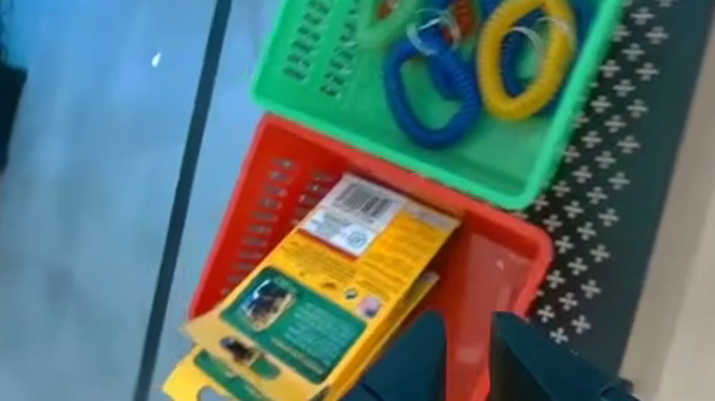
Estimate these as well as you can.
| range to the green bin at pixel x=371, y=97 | 298 millimetres. |
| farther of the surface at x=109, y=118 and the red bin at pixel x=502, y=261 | The surface at x=109, y=118. |
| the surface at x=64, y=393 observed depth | 2068 millimetres. |
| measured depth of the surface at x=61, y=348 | 2112 millimetres. |
